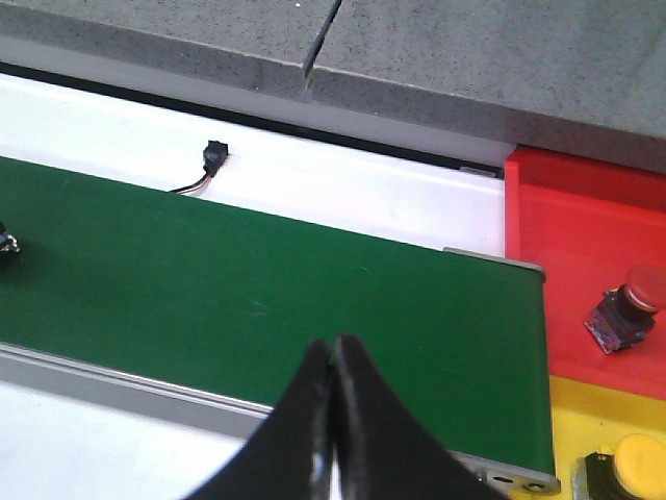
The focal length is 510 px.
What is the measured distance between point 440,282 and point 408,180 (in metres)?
0.187

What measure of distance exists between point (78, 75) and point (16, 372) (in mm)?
359

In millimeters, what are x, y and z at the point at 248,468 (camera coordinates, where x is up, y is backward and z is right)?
(-30, -67, -11)

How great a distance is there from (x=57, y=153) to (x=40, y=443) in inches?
11.50

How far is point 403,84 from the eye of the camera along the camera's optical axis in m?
0.483

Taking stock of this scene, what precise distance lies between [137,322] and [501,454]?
0.239m

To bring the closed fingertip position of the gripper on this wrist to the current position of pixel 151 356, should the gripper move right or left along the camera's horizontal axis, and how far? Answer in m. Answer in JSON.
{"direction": "left", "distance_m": 0.115}

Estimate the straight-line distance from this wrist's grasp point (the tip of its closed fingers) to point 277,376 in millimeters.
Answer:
215

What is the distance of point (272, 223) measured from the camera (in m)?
0.396

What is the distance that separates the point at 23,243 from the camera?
0.367 m

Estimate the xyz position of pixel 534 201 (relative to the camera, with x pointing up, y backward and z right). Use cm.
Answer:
(3.7, -53.1, 21.1)

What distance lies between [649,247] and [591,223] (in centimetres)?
5.7

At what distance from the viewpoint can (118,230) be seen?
0.380 meters

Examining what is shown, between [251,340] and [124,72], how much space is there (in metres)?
0.374

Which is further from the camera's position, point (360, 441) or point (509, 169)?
point (509, 169)

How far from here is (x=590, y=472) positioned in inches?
13.28

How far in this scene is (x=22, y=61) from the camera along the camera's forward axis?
0.582 m

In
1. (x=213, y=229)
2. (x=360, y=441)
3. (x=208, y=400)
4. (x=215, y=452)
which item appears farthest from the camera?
(x=213, y=229)

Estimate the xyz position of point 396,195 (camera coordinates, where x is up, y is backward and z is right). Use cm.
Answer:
(4.3, -52.4, 6.8)

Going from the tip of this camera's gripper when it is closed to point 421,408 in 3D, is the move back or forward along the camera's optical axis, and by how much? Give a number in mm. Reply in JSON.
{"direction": "forward", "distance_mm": 200}

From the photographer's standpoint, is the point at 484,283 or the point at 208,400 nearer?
the point at 208,400

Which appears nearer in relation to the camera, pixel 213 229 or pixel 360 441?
pixel 360 441

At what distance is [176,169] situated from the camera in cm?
52.2

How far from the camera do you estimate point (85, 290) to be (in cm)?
34.8

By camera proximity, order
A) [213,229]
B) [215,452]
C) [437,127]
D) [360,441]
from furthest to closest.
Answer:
1. [437,127]
2. [213,229]
3. [215,452]
4. [360,441]

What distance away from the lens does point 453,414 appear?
317mm

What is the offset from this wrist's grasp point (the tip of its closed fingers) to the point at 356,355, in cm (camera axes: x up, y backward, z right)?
(0.9, 1.5, 0.2)
